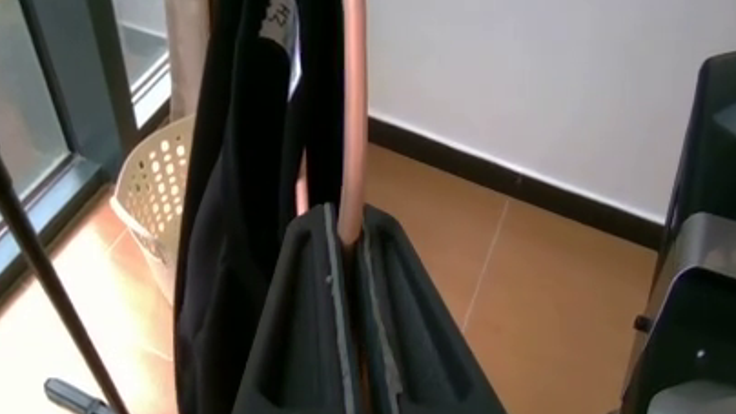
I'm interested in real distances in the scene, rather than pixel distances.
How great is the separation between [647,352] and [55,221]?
1.34 meters

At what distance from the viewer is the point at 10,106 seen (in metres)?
1.23

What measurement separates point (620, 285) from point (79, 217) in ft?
4.48

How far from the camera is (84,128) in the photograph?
1.37 metres

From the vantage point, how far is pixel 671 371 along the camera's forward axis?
377 millimetres

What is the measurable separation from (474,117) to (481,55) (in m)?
0.18

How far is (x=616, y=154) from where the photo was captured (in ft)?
4.94

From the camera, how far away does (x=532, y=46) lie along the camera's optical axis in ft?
4.64

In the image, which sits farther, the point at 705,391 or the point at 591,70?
the point at 591,70

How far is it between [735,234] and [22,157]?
1396 millimetres

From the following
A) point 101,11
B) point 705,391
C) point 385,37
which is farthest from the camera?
point 385,37

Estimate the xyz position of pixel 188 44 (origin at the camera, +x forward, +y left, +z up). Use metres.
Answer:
(1.293, 0.400, 0.360)

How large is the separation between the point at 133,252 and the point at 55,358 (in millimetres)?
313

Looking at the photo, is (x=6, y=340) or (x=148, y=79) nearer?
(x=6, y=340)

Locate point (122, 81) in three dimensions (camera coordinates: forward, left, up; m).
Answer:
(1.281, 0.549, 0.283)

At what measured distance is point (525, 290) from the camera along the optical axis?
1.47 metres

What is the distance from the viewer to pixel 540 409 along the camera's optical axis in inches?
49.75

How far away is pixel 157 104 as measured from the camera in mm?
1568

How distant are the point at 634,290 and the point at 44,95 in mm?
1493

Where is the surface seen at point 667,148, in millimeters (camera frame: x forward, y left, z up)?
(1447, -680, 131)

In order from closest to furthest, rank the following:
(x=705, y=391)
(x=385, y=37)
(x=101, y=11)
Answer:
(x=705, y=391) < (x=101, y=11) < (x=385, y=37)

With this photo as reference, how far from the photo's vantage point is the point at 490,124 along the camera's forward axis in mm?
1600

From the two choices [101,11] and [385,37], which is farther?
[385,37]
